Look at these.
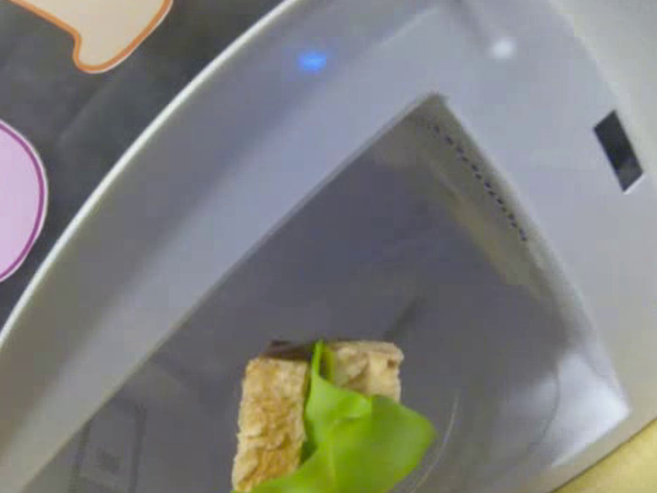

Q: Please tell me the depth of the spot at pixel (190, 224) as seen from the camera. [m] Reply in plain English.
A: The camera's distance to the spot at pixel (190, 224) comes out to 0.086 m.
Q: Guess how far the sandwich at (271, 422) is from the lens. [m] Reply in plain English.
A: The camera sees the sandwich at (271, 422) at a depth of 0.107 m.
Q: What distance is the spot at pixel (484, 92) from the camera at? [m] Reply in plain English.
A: The range from the camera to the spot at pixel (484, 92) is 0.085 m.
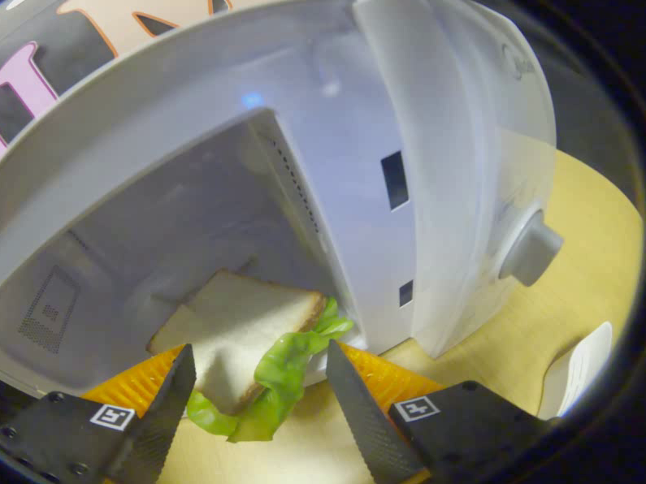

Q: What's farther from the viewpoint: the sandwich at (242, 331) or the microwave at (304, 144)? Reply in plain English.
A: Out of the sandwich at (242, 331) and the microwave at (304, 144), the one further from the camera is the sandwich.
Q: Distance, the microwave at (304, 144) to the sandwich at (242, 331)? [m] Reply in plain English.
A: In the real scene, the microwave at (304, 144) and the sandwich at (242, 331) are separated by 0.137 m, point to point.
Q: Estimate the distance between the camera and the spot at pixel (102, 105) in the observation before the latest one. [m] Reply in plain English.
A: The distance between the lens and the spot at pixel (102, 105) in the observation before the latest one is 0.374 m.
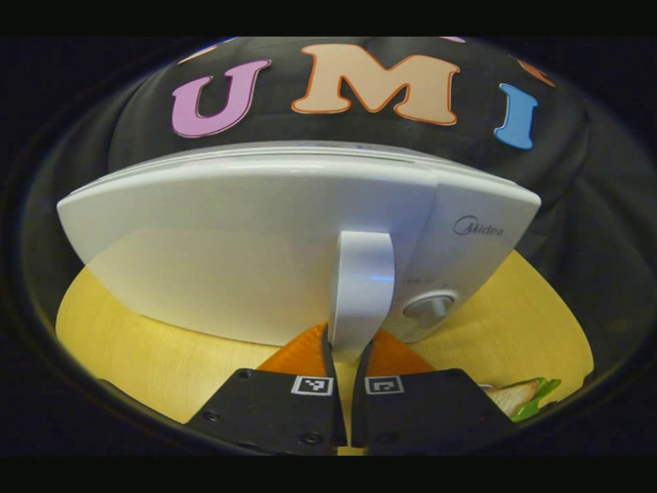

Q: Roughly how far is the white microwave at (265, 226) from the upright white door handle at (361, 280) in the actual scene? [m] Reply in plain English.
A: The 3D distance between the white microwave at (265, 226) and the upright white door handle at (361, 280) comes to 0.053 m.
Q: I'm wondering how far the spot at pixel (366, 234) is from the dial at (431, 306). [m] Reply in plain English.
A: The straight-line distance between the dial at (431, 306) and the spot at pixel (366, 234) is 0.086 m.
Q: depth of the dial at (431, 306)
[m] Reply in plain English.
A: Judging by eye, the dial at (431, 306) is 0.136 m from the camera.
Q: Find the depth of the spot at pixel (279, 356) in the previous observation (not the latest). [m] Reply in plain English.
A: Looking through the camera, the spot at pixel (279, 356) in the previous observation (not the latest) is about 0.132 m away.
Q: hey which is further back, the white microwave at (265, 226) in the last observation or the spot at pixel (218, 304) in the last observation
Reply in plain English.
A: Of the white microwave at (265, 226) in the last observation and the spot at pixel (218, 304) in the last observation, the one with the larger depth is the spot at pixel (218, 304) in the last observation.
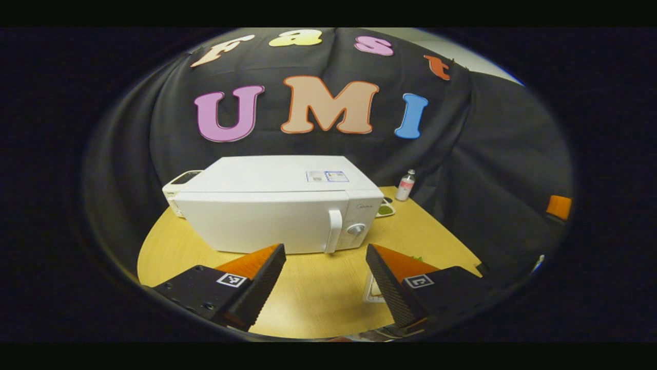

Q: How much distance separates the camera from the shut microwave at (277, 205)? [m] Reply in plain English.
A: Looking through the camera, the shut microwave at (277, 205) is about 0.265 m away.
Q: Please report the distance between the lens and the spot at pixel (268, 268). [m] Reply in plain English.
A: The spot at pixel (268, 268) lies at roughly 0.101 m from the camera.
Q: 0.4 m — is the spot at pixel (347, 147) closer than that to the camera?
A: No.
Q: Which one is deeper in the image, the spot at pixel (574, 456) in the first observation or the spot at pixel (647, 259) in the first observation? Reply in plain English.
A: Of the pair the spot at pixel (647, 259) in the first observation and the spot at pixel (574, 456) in the first observation, the one farther out is the spot at pixel (574, 456) in the first observation.
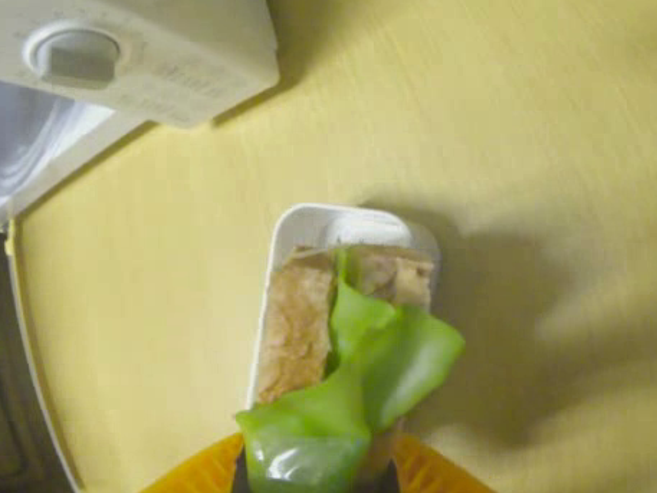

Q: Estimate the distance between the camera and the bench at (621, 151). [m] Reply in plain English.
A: The bench at (621, 151) sits 0.184 m from the camera.
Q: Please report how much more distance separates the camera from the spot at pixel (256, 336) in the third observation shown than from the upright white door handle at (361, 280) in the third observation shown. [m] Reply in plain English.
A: From the camera, the spot at pixel (256, 336) in the third observation shown is more distant than the upright white door handle at (361, 280) in the third observation shown by 0.110 m.
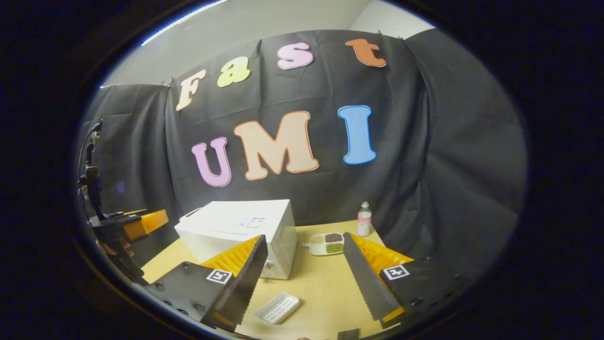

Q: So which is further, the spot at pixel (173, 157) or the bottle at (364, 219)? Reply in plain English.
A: Between the spot at pixel (173, 157) and the bottle at (364, 219), the more distant from the lens is the spot at pixel (173, 157).
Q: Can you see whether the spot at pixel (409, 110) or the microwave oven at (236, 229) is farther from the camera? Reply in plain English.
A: Checking the spot at pixel (409, 110) against the microwave oven at (236, 229), the farther from the camera turns out to be the spot at pixel (409, 110).
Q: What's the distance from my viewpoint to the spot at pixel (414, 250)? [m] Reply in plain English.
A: The spot at pixel (414, 250) is at a depth of 0.678 m.
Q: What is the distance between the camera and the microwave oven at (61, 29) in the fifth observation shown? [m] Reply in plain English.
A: The camera is separated from the microwave oven at (61, 29) in the fifth observation shown by 0.154 m.
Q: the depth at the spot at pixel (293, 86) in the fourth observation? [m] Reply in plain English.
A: The camera's distance to the spot at pixel (293, 86) in the fourth observation comes out to 0.469 m.
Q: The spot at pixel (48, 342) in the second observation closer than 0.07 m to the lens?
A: No.
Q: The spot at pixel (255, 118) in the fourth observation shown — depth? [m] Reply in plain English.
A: The picture puts the spot at pixel (255, 118) in the fourth observation shown at a depth of 0.515 m.
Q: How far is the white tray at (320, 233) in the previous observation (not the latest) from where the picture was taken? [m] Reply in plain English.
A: The white tray at (320, 233) in the previous observation (not the latest) appears at a camera distance of 0.238 m.
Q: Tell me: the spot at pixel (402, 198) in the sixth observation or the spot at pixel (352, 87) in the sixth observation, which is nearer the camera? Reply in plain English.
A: Between the spot at pixel (402, 198) in the sixth observation and the spot at pixel (352, 87) in the sixth observation, the one closer to the camera is the spot at pixel (352, 87) in the sixth observation.
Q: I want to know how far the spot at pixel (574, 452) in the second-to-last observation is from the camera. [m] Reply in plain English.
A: The spot at pixel (574, 452) in the second-to-last observation sits 0.184 m from the camera.
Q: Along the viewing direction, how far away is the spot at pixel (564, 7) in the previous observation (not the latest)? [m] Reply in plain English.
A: The camera's distance to the spot at pixel (564, 7) in the previous observation (not the latest) comes out to 0.193 m.
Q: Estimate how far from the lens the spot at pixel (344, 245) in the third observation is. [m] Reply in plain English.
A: In camera coordinates, the spot at pixel (344, 245) in the third observation has a depth of 0.094 m.
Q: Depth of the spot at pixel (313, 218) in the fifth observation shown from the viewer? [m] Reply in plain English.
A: The camera sees the spot at pixel (313, 218) in the fifth observation shown at a depth of 0.230 m.
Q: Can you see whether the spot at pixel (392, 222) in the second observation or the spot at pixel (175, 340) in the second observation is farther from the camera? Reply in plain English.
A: Comparing the spot at pixel (392, 222) in the second observation with the spot at pixel (175, 340) in the second observation, the object at greater depth is the spot at pixel (175, 340) in the second observation.
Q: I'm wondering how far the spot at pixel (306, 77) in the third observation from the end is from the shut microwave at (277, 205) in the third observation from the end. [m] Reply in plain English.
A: The shut microwave at (277, 205) in the third observation from the end and the spot at pixel (306, 77) in the third observation from the end are 0.521 m apart.
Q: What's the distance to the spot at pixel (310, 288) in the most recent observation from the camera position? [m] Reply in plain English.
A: The spot at pixel (310, 288) in the most recent observation lies at roughly 0.360 m from the camera.
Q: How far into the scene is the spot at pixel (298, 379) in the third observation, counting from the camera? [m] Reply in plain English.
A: The depth of the spot at pixel (298, 379) in the third observation is 0.075 m.
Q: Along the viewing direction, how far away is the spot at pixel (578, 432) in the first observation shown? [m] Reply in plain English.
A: The z-distance from the camera to the spot at pixel (578, 432) in the first observation shown is 0.169 m.
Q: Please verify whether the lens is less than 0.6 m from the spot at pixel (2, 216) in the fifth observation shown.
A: Yes.
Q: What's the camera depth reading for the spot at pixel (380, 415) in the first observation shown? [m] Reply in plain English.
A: Measured from the camera, the spot at pixel (380, 415) in the first observation shown is 0.104 m away.
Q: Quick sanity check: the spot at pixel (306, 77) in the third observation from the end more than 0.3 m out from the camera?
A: Yes.
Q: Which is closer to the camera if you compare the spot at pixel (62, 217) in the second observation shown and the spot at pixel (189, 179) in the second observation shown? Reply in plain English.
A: Weighing the spot at pixel (62, 217) in the second observation shown against the spot at pixel (189, 179) in the second observation shown for camera distance, the nearer is the spot at pixel (62, 217) in the second observation shown.
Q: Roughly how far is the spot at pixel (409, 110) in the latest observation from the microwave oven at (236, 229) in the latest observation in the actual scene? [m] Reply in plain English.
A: Measured in 3D, the distance from the spot at pixel (409, 110) in the latest observation to the microwave oven at (236, 229) in the latest observation is 0.942 m.
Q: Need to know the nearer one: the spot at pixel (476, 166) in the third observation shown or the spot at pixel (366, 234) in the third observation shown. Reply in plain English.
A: In the comparison between the spot at pixel (476, 166) in the third observation shown and the spot at pixel (366, 234) in the third observation shown, the closer to the camera is the spot at pixel (366, 234) in the third observation shown.
